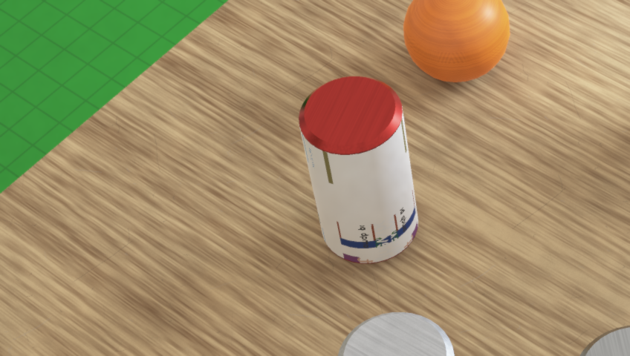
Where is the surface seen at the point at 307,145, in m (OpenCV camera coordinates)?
(-0.005, -0.020, 1.075)

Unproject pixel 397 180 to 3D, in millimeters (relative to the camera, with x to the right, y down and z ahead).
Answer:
(53, 2, 1093)

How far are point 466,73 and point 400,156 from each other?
0.149m

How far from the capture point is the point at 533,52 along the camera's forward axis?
1252 mm

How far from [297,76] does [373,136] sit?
0.222m

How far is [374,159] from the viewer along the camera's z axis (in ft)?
3.490

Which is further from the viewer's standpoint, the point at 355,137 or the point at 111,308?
the point at 111,308

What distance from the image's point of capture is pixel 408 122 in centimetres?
122.4

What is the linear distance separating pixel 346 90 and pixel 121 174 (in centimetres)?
22.1

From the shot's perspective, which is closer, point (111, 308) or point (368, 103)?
point (368, 103)

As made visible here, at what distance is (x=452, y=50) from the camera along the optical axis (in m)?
1.194

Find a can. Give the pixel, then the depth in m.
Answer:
(359, 168), 1.067 m

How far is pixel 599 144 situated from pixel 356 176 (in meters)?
0.208

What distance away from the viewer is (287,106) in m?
1.250

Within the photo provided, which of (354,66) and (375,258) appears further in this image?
(354,66)

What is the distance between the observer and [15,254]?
119.4 cm

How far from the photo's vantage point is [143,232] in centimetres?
119.1

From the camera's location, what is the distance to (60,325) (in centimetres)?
114.9
